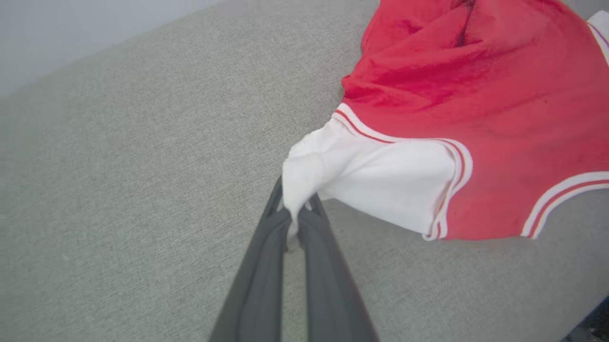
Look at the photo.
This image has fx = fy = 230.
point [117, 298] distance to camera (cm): 17.1
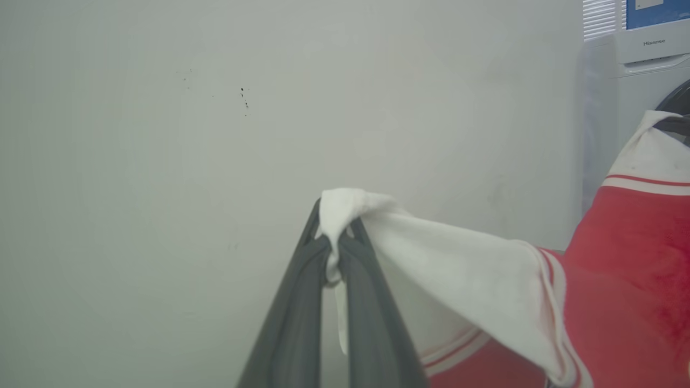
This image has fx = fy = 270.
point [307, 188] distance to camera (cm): 53.2
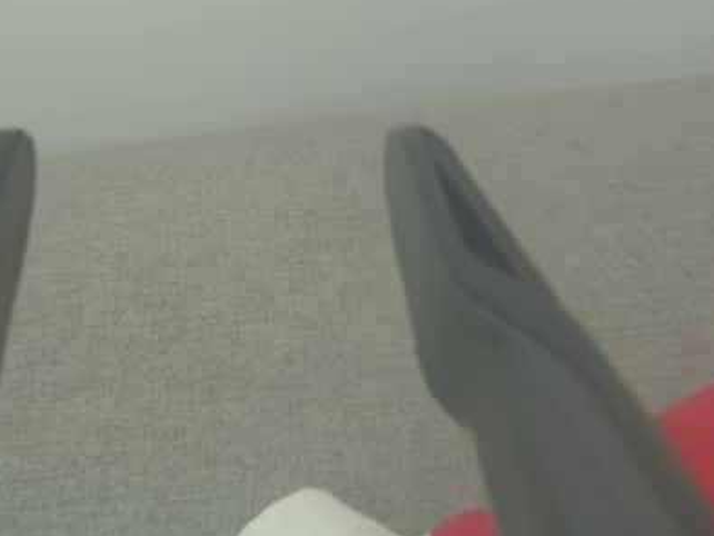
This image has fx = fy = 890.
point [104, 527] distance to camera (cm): 24.8
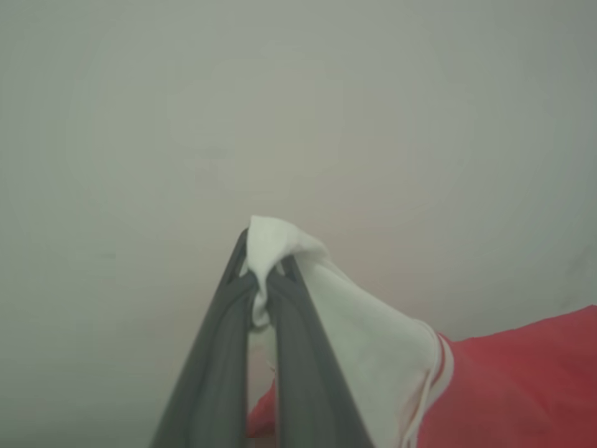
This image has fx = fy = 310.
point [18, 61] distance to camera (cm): 26.2
